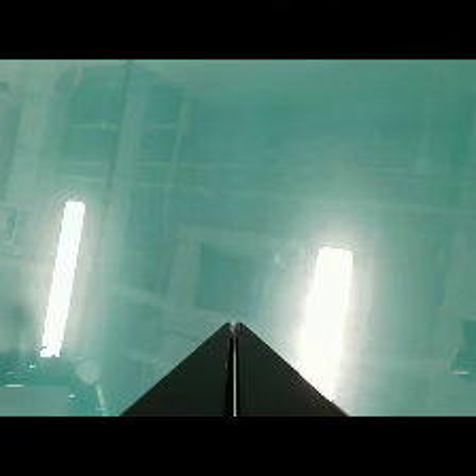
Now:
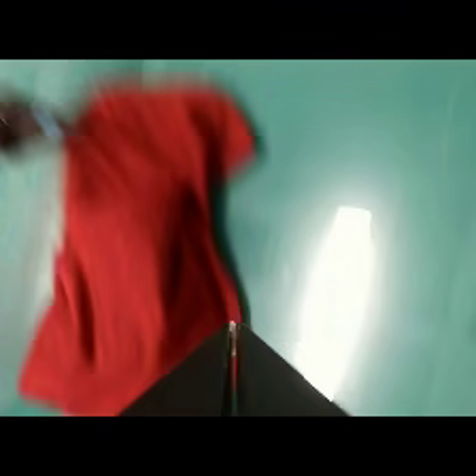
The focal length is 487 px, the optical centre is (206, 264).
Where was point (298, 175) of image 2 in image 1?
[286, 170]
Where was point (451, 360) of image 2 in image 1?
[441, 330]
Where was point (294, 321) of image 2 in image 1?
[288, 309]
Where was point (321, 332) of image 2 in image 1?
[315, 316]
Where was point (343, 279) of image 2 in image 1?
[333, 263]
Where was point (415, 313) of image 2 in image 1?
[404, 288]
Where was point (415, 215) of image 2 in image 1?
[397, 197]
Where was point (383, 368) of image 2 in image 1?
[377, 345]
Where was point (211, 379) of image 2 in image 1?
on the gripper
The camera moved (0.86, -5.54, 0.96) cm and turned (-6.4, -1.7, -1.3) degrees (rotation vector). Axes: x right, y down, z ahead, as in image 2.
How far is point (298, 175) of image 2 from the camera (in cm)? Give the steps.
Same point in image 1: (286, 170)
Lens distortion: small
Without the rotation = (286, 170) rotated by (6.4, 1.7, 1.3) degrees = (306, 113)
Shift in y = 113 - 175 = -62 px
Pixels from centre = 113 - 264 = -151 px
Depth = (focal length * move down - pixels from centre * move ahead) / shift = (487 * (-5.54) - (-151) * 0.96) / (-62) = (-2697.98 - (-144.96)) / (-62) = -2553.02 / (-62) = 41.2 cm
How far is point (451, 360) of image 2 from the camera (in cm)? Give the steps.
Same point in image 1: (441, 330)
Lens distortion: small
Without the rotation = (441, 330) rotated by (6.4, 1.7, 1.3) degrees = (456, 281)
Shift in y = 281 - 360 = -79 px
Pixels from centre = 281 - 264 = 17 px
Depth = (focal length * move down - pixels from centre * move ahead) / shift = (487 * (-5.54) - 17 * 0.96) / (-79) = (-2697.98 - 16.32) / (-79) = -2714.3 / (-79) = 34.4 cm
